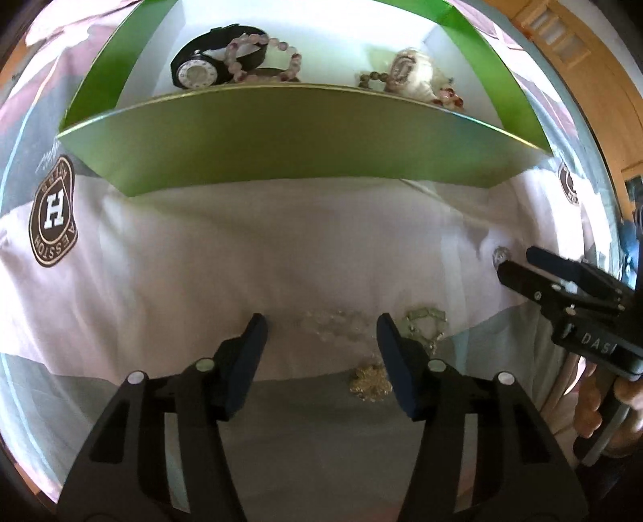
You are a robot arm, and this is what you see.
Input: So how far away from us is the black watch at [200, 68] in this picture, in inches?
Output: 4.3 inches
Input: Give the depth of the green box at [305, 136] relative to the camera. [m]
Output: 0.093 metres
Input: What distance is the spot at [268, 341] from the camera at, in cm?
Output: 11.9 centimetres
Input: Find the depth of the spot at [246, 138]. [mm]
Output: 87 millimetres
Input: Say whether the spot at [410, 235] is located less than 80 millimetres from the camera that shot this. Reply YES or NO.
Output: NO
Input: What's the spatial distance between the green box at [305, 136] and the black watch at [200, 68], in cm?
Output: 9.9 centimetres
